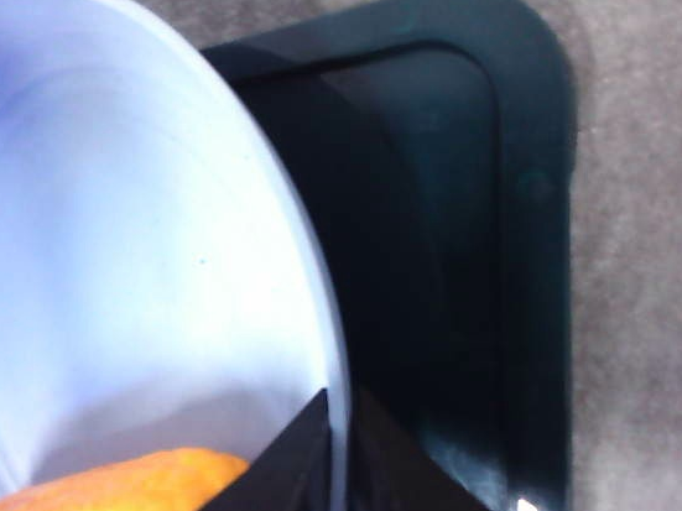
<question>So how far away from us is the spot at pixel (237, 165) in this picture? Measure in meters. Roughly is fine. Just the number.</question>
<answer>0.13</answer>
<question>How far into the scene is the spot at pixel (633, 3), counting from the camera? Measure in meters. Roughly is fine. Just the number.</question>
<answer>0.10</answer>
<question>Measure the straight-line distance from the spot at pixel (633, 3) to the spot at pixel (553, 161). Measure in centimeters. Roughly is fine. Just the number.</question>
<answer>3</answer>
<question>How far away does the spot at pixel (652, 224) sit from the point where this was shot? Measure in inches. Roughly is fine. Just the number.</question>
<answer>4</answer>
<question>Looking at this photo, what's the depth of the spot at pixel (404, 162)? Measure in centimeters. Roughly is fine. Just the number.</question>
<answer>12</answer>
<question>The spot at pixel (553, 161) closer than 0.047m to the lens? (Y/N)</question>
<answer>N</answer>
